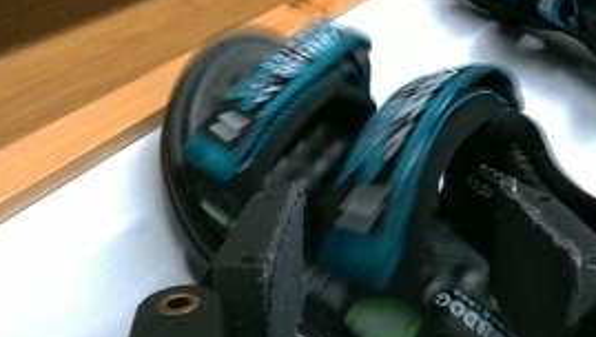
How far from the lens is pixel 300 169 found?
0.512 feet

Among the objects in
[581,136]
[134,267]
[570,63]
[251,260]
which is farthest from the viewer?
[570,63]

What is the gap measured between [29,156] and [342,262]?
0.127 m

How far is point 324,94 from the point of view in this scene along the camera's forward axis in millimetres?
155

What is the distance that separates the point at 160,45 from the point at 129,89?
3.6cm

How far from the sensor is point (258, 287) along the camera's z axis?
7.0 cm

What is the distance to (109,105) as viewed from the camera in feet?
0.679

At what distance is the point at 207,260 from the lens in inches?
6.72

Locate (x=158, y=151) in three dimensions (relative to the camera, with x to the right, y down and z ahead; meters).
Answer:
(-0.056, -0.007, 0.205)

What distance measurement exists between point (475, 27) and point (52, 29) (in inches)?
9.63

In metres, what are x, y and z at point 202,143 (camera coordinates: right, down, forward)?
(-0.028, -0.008, 0.151)

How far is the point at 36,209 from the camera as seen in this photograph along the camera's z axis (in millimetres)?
180

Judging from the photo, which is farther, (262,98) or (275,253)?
(262,98)

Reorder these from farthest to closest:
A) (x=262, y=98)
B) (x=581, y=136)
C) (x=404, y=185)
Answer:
(x=581, y=136)
(x=262, y=98)
(x=404, y=185)

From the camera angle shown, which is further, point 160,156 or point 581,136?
point 581,136

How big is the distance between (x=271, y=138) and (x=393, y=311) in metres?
0.060

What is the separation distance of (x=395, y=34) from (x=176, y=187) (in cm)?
17.9

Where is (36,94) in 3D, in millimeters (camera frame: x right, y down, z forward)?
(-104, -30, 209)

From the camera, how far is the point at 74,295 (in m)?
0.163

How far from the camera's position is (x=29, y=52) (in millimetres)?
224

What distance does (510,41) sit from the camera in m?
0.311

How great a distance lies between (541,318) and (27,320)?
14.9 centimetres
